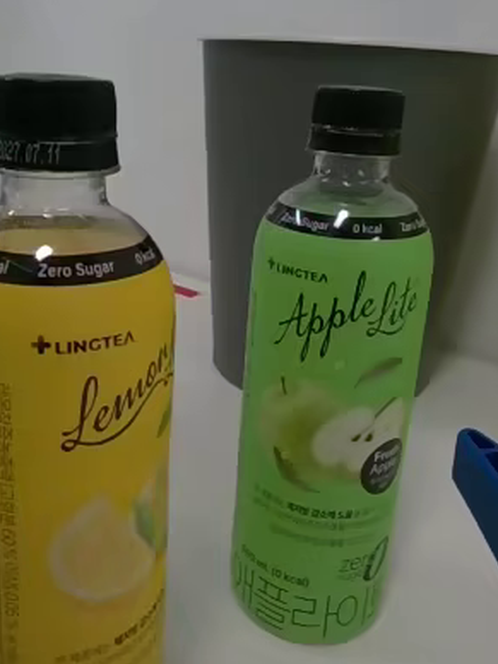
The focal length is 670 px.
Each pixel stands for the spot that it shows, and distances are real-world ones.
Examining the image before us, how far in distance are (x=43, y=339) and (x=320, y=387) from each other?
0.107 meters

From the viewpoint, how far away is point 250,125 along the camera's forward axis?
1.269ft

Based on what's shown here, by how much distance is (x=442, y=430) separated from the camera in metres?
0.436

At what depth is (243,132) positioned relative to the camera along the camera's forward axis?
0.393 m

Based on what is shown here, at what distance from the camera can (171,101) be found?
62.7 cm

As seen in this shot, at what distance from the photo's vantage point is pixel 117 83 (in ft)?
2.155

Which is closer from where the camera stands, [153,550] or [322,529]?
[153,550]

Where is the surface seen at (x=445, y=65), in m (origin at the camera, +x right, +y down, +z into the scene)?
(0.104, -0.141, 0.347)

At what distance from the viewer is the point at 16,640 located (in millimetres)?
177

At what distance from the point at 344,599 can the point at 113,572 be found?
11.6 cm

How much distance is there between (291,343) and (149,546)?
7.9 cm

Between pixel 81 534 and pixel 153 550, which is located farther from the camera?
pixel 153 550

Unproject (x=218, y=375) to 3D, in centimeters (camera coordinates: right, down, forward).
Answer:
(-2.2, 3.0, 48.3)

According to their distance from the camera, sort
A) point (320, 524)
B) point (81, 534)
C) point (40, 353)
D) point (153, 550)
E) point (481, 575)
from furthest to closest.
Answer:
point (481, 575) > point (320, 524) > point (153, 550) > point (81, 534) > point (40, 353)

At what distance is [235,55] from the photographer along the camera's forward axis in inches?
14.80

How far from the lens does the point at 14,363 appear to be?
0.149 m

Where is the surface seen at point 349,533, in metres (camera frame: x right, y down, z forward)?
(0.036, 0.071, 0.251)

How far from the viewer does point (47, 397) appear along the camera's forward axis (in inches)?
5.98

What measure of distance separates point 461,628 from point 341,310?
0.155 meters

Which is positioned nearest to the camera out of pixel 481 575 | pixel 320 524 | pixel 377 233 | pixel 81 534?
pixel 81 534

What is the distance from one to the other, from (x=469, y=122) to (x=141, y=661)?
31.9 centimetres

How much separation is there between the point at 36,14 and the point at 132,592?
0.684 meters

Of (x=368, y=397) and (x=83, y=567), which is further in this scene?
(x=368, y=397)
